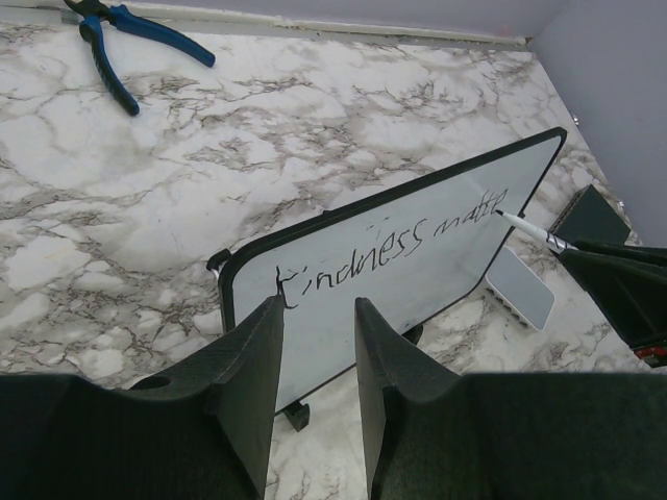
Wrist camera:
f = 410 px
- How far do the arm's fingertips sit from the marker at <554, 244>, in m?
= 0.246
